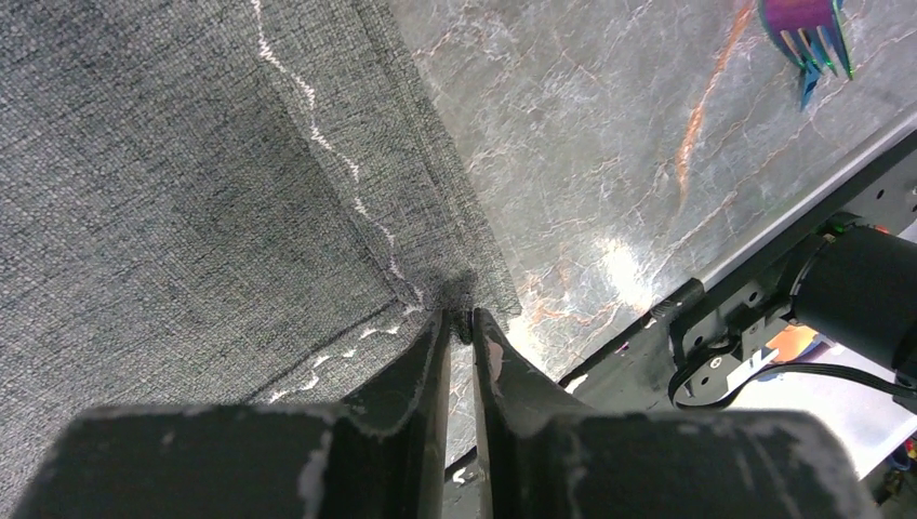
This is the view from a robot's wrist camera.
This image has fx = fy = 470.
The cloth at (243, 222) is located 3in from the end effector's fingertips.
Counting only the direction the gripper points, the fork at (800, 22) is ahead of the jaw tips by 4in.
